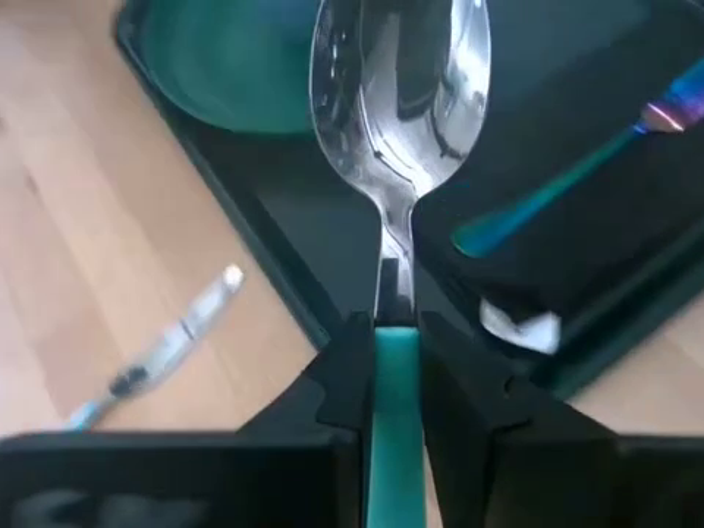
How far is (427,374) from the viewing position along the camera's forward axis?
0.091 metres

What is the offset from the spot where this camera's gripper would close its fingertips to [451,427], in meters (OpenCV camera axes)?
(0.006, 0.009, -0.031)

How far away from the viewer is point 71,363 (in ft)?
0.946

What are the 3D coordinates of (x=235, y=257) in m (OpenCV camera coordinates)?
(-0.075, -0.004, 0.302)

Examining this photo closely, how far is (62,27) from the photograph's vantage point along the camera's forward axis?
0.452 m

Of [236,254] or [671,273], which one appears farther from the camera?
[236,254]

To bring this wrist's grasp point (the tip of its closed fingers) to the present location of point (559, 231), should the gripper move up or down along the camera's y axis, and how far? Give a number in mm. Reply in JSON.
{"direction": "up", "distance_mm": 37}

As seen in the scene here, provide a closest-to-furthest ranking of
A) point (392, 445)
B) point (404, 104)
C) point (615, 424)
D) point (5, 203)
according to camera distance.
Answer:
point (392, 445)
point (404, 104)
point (615, 424)
point (5, 203)

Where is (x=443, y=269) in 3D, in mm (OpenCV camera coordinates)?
(52, 3, 269)

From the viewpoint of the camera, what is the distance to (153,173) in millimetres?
346

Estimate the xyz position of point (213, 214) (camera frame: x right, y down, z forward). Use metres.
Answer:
(-0.094, -0.033, 0.319)

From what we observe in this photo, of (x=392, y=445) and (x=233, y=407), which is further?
(x=233, y=407)

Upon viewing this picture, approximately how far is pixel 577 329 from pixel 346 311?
12.0 centimetres

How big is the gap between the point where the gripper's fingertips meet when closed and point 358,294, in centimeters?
16.5

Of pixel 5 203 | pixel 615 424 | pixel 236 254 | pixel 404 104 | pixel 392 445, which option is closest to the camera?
pixel 392 445

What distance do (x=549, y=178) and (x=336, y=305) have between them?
14.9cm

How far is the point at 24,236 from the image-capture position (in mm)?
342

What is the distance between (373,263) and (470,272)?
56 millimetres

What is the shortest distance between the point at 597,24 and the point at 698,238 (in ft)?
0.588

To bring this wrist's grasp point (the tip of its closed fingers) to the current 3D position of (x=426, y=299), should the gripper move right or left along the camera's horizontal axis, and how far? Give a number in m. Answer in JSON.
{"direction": "right", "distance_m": 0.031}

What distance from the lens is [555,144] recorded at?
0.292m

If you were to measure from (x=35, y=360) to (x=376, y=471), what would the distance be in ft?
0.946

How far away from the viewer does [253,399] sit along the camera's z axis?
10.18 inches

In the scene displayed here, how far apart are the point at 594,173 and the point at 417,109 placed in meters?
0.210

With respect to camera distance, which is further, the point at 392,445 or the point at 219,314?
the point at 219,314

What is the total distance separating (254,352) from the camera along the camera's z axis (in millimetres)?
271

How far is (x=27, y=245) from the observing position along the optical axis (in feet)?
1.107
